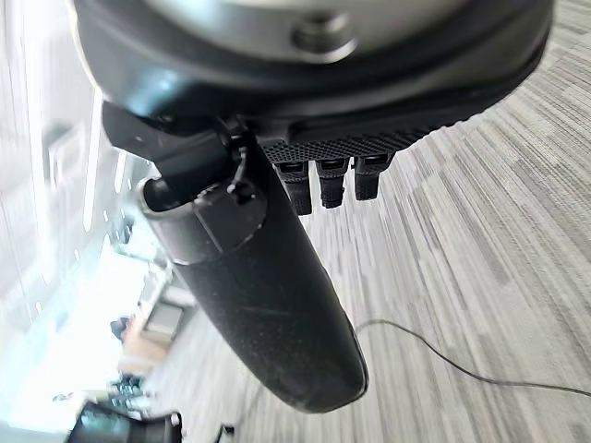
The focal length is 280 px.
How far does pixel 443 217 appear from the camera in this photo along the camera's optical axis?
93.6cm

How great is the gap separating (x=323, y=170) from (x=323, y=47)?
8.4cm

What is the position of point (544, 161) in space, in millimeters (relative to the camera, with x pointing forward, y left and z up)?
(722, -652, 179)

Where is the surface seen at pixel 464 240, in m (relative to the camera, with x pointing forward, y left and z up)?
(0.841, -0.513, -0.032)

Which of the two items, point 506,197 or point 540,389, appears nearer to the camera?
point 540,389

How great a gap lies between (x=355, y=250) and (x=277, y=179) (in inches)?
49.57

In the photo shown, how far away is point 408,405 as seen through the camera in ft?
2.57

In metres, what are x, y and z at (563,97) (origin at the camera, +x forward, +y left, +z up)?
(0.732, -0.719, 0.352)

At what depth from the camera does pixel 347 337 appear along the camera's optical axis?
79mm

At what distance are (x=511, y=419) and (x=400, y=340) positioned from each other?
33.7cm

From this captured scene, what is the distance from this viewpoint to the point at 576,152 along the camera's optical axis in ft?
2.17

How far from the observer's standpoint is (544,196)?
2.271 feet

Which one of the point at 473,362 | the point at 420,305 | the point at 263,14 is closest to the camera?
the point at 263,14

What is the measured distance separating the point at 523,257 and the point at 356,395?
31.95 inches

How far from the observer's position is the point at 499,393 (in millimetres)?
616

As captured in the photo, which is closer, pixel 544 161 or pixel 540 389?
pixel 540 389

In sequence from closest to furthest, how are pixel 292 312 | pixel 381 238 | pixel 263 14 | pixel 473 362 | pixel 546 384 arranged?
1. pixel 263 14
2. pixel 292 312
3. pixel 546 384
4. pixel 473 362
5. pixel 381 238

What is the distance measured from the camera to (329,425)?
1005 mm

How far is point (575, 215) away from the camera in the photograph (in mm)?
620

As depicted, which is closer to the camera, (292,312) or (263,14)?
(263,14)

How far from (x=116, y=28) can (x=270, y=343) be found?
0.223 ft

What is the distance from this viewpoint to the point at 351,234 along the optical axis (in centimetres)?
136.7

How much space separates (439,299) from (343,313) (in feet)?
2.90
